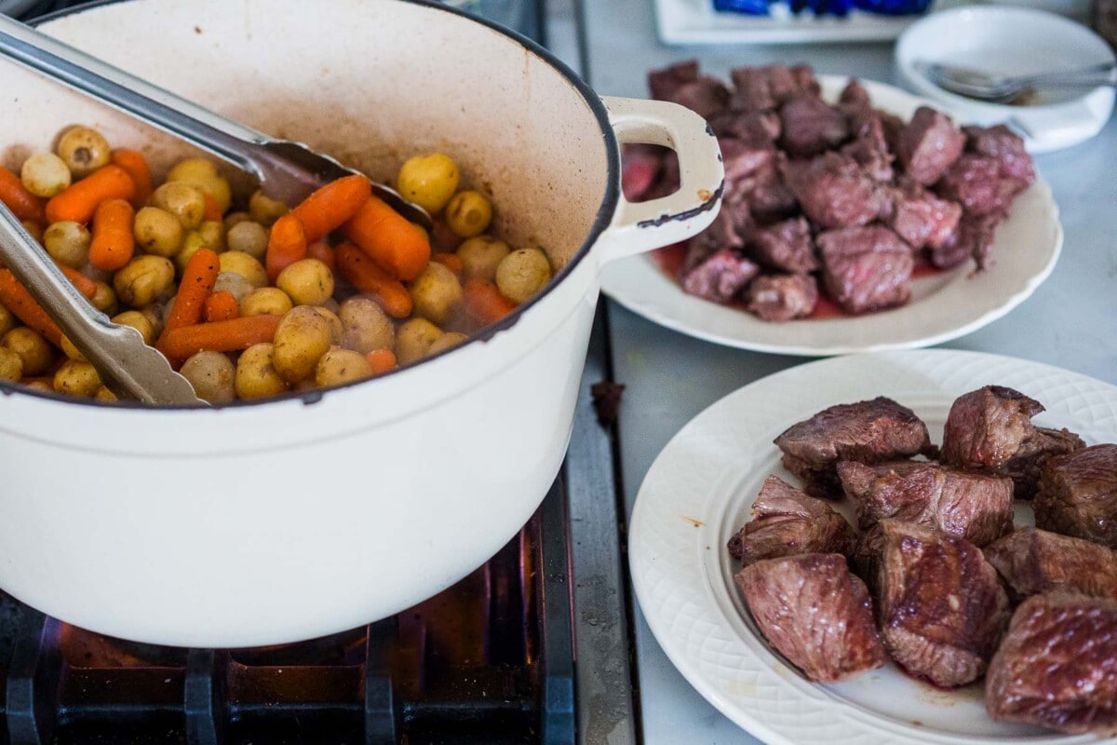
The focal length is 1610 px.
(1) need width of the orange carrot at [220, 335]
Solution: Around 13 mm.
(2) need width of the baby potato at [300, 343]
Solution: Around 32 mm.
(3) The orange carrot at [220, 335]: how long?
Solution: Around 51 mm.
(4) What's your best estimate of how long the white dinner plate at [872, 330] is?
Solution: Around 234 mm.
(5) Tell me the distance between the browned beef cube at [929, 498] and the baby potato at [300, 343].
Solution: Around 271 mm.
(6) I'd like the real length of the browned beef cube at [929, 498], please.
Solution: Around 71 mm.
